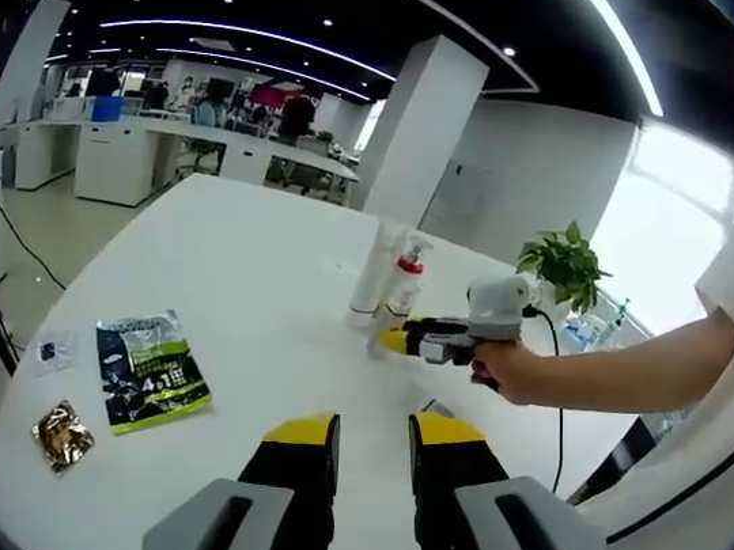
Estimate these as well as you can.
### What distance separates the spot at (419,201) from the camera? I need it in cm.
roughly 294 cm

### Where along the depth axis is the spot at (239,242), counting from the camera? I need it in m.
roughly 0.56 m

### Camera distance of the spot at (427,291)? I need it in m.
roughly 0.71 m

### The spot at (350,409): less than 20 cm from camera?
no

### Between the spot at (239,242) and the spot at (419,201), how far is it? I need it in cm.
roughly 262 cm

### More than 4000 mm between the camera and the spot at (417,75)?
no

